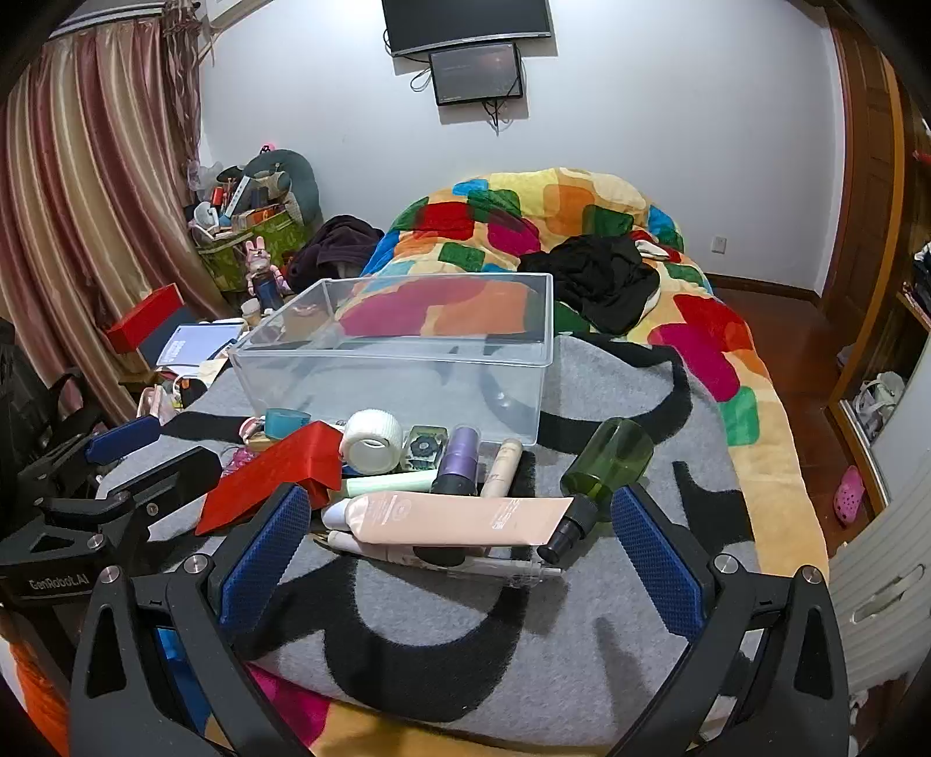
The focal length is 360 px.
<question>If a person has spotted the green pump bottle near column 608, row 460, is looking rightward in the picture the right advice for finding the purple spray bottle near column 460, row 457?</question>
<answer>No.</answer>
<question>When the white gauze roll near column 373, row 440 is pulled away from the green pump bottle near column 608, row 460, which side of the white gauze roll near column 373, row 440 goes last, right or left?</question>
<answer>Right.</answer>
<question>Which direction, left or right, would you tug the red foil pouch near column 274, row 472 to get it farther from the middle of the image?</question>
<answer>Left.</answer>
